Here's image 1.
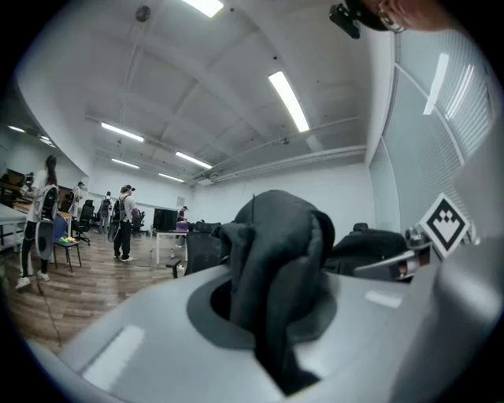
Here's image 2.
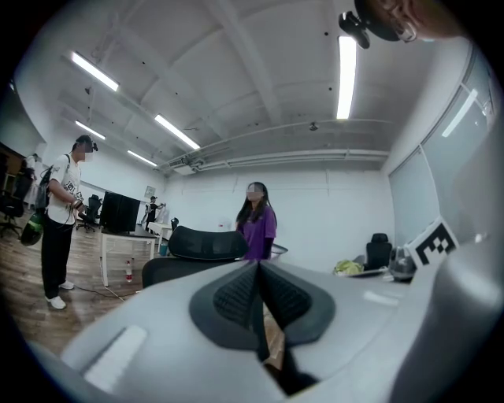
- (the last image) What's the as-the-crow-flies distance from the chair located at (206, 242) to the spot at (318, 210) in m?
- I'd say 2.57 m.
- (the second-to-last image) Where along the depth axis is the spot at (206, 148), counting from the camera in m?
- Maybe 4.23 m.
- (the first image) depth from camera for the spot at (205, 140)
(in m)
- Its depth is about 3.56 m.
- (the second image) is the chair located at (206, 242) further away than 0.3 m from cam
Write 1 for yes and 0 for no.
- 1
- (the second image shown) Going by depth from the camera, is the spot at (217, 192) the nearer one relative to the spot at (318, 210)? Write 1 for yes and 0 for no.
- 0
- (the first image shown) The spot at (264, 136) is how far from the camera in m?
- It's about 3.45 m away.
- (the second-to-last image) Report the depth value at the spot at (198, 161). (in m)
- About 3.55 m from the camera.
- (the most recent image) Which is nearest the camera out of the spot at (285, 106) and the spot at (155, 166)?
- The spot at (285, 106), by the look of it.
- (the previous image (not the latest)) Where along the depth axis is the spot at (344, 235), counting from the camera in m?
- Approximately 2.37 m.
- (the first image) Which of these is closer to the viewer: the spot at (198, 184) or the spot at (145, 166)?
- The spot at (145, 166) is closer to the camera.
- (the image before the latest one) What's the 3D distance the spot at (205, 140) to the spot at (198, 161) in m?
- ~0.74 m
